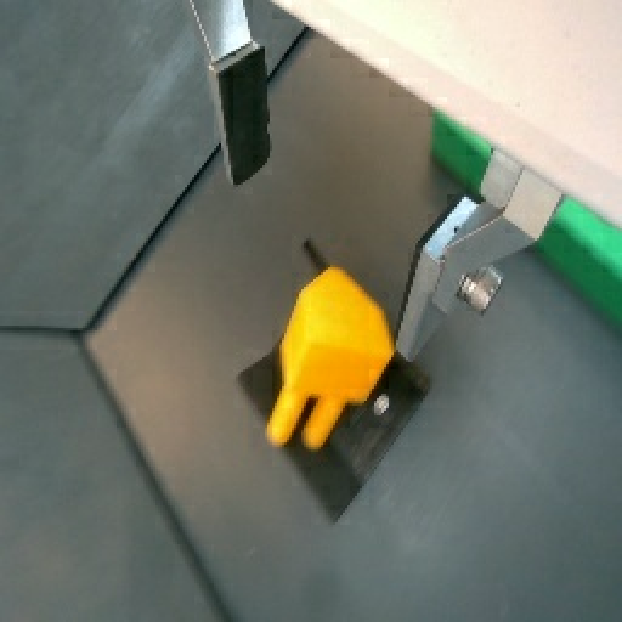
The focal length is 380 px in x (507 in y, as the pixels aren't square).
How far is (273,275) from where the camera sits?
373 millimetres

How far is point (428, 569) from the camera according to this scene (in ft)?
0.964

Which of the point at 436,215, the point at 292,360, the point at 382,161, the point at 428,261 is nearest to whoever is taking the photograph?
the point at 428,261

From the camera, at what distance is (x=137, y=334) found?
402 millimetres

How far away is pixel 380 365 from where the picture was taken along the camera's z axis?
0.251m

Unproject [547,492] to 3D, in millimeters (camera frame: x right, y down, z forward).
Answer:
(184, 102, 282)

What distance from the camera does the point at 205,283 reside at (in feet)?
1.284

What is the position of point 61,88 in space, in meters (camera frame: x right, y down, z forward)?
(-0.232, -0.160, 0.359)

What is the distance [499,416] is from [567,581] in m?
0.094

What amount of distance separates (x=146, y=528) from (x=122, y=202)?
0.244 metres

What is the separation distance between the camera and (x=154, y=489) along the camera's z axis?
0.362m

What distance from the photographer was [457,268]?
0.103 meters

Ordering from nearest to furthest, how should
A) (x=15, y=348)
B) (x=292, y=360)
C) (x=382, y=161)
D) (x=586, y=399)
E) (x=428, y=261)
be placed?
(x=428, y=261) < (x=292, y=360) < (x=586, y=399) < (x=382, y=161) < (x=15, y=348)

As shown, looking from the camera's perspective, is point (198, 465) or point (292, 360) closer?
point (292, 360)

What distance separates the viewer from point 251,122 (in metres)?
0.153

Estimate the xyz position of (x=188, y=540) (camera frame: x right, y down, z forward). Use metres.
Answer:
(-0.107, 0.160, 0.349)

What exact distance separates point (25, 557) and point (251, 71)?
0.336 m

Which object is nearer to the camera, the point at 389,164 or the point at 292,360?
the point at 292,360

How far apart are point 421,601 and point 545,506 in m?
0.108

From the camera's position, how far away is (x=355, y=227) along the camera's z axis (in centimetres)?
35.9

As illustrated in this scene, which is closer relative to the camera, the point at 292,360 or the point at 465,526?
the point at 292,360

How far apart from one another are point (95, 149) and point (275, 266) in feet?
0.663

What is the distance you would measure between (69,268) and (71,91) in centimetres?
13.2
